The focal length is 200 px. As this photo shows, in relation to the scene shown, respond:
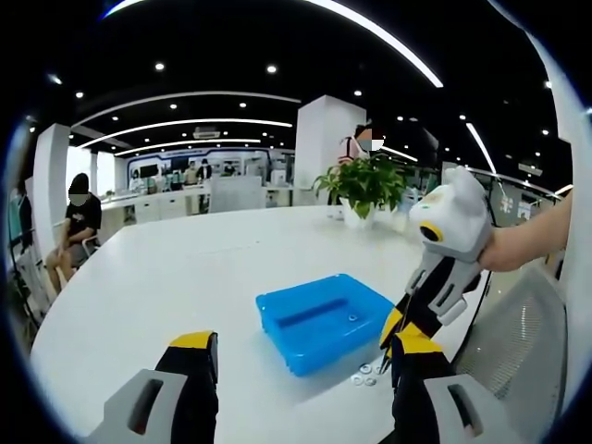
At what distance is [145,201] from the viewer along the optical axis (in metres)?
1.873

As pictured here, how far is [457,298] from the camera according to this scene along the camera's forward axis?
135mm

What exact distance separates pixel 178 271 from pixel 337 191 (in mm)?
650

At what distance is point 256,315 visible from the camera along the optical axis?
299 mm

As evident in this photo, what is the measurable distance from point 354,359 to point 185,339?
21.8cm

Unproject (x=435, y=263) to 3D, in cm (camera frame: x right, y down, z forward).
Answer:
(14.6, 2.5, 18.5)

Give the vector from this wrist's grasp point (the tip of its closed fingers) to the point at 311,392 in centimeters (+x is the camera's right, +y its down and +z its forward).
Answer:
(0.2, 11.4, 5.8)

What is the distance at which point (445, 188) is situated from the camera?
146 millimetres

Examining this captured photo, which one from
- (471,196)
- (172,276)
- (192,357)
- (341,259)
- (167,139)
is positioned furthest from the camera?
(167,139)

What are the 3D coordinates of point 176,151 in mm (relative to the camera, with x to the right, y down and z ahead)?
(-3389, -2345, 3878)

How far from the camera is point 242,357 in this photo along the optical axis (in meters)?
0.215

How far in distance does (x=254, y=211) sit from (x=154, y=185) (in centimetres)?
458.9

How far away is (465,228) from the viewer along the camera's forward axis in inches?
5.07

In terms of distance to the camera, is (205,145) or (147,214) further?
(205,145)

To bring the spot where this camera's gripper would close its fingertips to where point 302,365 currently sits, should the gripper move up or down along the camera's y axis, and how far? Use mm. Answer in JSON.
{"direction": "down", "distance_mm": 77}

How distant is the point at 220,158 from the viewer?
434.9cm

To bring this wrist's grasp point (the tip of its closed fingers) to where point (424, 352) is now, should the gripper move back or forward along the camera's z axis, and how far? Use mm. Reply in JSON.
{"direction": "back", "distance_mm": 43}

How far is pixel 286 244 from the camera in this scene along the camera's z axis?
61.7 cm

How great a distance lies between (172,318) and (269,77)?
11.037ft

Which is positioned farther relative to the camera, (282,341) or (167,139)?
(167,139)

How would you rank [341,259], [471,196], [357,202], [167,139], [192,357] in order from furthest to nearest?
[167,139]
[357,202]
[341,259]
[471,196]
[192,357]

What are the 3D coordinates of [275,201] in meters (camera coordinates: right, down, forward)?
(-0.572, -0.738, 3.551)

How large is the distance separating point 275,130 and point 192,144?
2223mm

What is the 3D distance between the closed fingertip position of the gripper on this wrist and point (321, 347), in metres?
0.088

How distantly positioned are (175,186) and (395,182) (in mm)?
5027

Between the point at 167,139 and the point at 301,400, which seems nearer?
the point at 301,400

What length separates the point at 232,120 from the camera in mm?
3727
